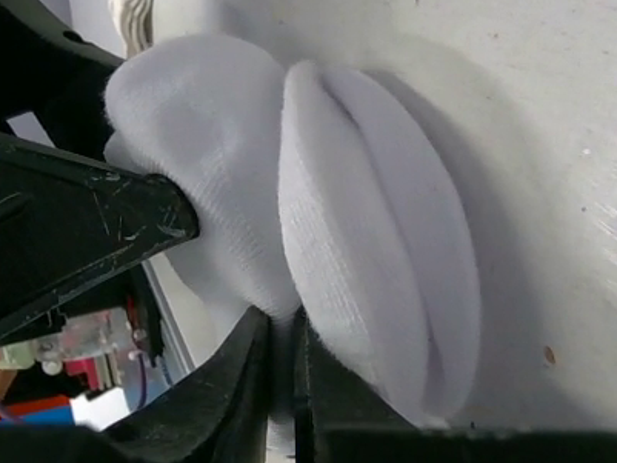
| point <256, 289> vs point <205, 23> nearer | point <256, 289> |
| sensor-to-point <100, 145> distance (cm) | 19.9 |
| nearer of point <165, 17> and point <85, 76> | point <85, 76> |
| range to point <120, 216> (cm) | 13.0 |
